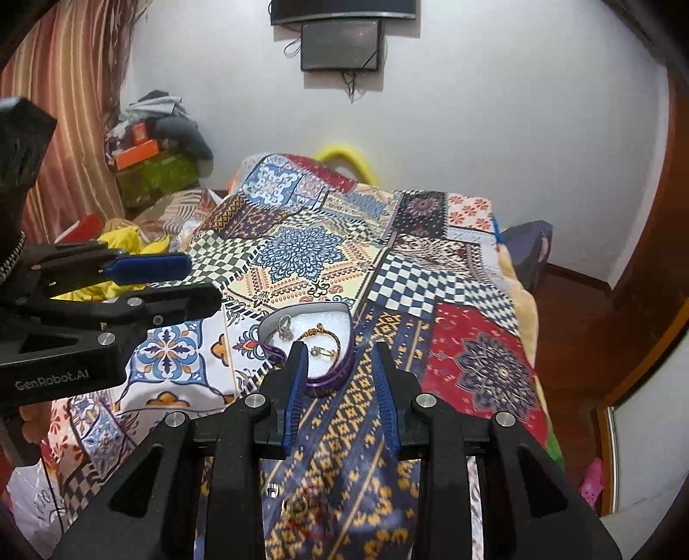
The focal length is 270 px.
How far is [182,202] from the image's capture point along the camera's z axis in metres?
0.988

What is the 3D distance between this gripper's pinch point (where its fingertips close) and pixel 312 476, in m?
0.125

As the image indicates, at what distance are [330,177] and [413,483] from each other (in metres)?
0.755

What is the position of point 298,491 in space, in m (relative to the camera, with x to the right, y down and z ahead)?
(-0.030, 0.162, 0.162)

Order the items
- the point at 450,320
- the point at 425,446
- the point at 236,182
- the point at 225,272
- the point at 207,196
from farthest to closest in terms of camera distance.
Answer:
the point at 207,196 → the point at 236,182 → the point at 225,272 → the point at 450,320 → the point at 425,446

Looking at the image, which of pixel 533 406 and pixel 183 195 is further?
pixel 183 195

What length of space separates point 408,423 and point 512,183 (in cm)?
151.0

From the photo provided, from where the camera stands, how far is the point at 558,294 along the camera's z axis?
1219mm

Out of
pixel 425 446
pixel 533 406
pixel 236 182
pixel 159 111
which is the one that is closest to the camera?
pixel 425 446

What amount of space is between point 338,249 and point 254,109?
1.372 meters

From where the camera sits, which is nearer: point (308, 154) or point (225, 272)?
point (225, 272)

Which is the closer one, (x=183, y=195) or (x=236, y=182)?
(x=236, y=182)

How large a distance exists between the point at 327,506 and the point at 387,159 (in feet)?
4.661

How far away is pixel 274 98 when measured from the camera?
3.875ft

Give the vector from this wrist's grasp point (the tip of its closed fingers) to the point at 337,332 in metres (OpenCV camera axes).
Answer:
(0.000, 0.012, 0.141)

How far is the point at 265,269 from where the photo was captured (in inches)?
14.46

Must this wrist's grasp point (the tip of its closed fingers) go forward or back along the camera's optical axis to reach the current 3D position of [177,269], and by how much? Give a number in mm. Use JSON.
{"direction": "forward", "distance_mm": 19}

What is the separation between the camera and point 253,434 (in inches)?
2.61

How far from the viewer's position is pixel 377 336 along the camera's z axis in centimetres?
28.8

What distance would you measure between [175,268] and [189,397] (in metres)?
0.143

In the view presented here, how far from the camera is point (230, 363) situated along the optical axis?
26.4cm

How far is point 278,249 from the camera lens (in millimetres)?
388

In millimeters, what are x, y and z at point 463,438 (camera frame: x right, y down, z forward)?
(36, 44, 60)

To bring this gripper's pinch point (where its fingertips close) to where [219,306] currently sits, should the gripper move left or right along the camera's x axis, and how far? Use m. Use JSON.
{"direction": "left", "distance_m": 0.062}

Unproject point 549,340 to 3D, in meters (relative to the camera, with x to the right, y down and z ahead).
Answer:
(1.067, 0.276, 0.993)

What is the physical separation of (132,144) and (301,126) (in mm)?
1014

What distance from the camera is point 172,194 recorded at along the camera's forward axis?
104.3 centimetres
